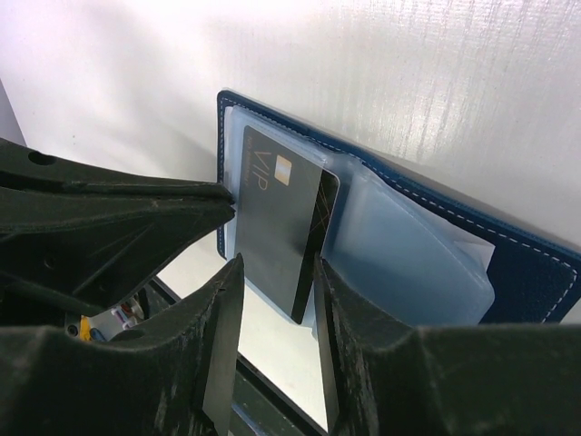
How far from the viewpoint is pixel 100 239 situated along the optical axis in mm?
153

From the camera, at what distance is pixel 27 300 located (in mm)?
158

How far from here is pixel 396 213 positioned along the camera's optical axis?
0.12 meters

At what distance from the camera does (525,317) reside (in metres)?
0.11

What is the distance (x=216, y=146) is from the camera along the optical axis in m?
0.19

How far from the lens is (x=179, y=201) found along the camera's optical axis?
15.9 cm

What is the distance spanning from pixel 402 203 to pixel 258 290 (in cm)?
10.3

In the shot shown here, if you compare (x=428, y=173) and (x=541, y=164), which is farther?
(x=428, y=173)

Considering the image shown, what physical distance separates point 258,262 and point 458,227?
10.2cm

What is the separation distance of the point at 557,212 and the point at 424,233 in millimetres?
36

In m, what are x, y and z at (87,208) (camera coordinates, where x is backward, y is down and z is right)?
(-0.139, -0.005, -0.081)

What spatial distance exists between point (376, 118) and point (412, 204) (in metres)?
0.03

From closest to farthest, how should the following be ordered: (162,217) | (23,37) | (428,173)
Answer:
1. (428,173)
2. (162,217)
3. (23,37)

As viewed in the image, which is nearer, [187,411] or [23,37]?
[187,411]

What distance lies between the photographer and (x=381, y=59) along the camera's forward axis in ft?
0.37

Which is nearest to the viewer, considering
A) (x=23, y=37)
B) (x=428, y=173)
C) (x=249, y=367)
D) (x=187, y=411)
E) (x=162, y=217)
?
(x=187, y=411)

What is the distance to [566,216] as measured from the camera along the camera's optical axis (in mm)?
93

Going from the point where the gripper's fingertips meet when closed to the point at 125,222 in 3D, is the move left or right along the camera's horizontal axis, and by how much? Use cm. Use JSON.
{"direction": "left", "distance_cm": 6.5}

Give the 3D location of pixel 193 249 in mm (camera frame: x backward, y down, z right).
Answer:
(-266, 22, -74)

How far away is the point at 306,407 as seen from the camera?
0.24m

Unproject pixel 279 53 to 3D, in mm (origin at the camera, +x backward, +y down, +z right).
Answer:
(-139, -65, -5)

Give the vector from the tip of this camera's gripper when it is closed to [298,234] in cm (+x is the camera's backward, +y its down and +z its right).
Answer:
(-0.4, -1.3, 0.8)

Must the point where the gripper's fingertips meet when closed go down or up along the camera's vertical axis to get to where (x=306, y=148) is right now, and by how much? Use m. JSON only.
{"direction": "up", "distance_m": 0.046}

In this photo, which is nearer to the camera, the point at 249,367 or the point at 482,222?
the point at 482,222

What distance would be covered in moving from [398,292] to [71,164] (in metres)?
0.14

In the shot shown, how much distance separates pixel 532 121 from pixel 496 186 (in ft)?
0.07

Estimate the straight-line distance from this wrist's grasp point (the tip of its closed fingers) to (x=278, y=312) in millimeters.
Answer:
47
